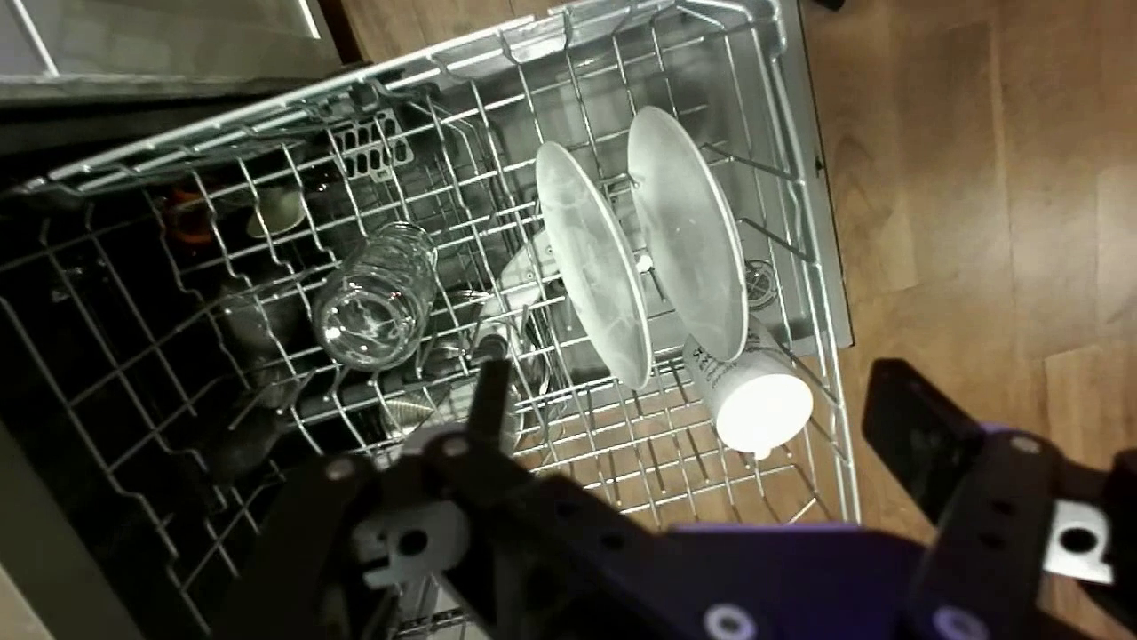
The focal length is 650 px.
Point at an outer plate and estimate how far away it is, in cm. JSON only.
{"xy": [691, 232], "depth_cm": 46.8}
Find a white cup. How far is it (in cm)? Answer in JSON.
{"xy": [764, 413], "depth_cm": 53.0}
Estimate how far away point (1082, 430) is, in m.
1.374
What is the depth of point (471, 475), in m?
0.107
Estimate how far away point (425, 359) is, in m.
0.603
